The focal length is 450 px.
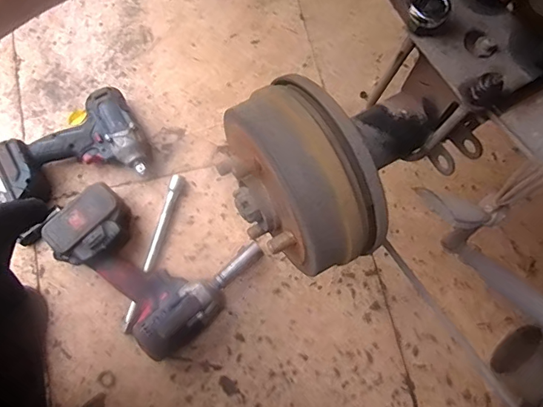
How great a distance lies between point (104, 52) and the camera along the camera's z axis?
2.444 ft

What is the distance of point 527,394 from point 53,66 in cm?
84.2

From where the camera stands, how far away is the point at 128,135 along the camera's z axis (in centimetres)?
65.4

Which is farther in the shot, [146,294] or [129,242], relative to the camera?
[129,242]

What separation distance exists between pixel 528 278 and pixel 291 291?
1.157 feet

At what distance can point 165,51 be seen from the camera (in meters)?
0.751

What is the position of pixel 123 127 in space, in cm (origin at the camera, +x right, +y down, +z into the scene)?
(-22.2, -11.4, 65.4)

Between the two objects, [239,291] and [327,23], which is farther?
[327,23]

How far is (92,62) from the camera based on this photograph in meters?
0.738

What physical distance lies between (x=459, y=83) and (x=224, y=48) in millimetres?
507

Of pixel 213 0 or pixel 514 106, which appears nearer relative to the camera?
pixel 514 106

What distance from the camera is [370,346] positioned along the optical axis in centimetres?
65.0

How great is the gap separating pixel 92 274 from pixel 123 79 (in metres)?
0.325

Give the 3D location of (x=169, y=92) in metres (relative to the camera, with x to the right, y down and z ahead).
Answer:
(-0.170, -0.184, 0.732)

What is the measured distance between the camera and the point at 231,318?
25.42 inches

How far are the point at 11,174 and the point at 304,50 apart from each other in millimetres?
500

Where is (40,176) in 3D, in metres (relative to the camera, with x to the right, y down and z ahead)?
(-0.358, -0.042, 0.670)

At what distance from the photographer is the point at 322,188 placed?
1.080 feet

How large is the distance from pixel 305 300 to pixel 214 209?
0.634 ft

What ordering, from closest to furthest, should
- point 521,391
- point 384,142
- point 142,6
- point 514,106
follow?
point 514,106
point 384,142
point 521,391
point 142,6

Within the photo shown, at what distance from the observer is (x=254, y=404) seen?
621mm

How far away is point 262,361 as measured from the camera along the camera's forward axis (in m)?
0.635

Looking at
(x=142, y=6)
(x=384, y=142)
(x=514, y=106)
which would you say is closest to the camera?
(x=514, y=106)
